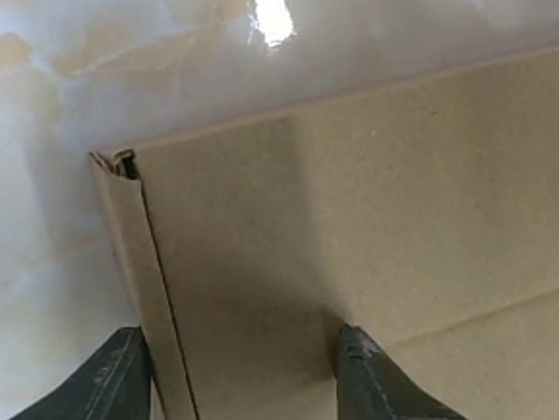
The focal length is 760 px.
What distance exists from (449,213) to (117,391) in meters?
0.076

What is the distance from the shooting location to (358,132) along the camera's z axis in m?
0.139

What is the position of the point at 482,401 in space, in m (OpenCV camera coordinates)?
(0.044, 0.042, 0.163)

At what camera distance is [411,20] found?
6.49 inches

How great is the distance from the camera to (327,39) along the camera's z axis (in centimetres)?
15.9

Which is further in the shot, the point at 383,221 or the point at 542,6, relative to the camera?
the point at 542,6

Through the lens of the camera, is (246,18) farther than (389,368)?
Yes

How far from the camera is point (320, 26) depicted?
0.158 meters

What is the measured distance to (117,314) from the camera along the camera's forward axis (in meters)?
0.153

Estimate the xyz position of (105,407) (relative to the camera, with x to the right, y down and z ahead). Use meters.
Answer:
(-0.024, 0.027, 0.100)

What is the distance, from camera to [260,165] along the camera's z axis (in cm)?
13.4

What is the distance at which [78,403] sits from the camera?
0.100 metres

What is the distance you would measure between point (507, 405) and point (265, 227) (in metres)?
0.072

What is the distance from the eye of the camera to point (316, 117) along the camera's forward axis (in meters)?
0.136

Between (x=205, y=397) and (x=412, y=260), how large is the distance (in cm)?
4.8

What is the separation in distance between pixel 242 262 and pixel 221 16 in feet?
0.162

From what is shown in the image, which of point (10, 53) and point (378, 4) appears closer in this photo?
point (10, 53)

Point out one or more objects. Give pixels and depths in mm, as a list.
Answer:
- paper box (445,233): 151 mm
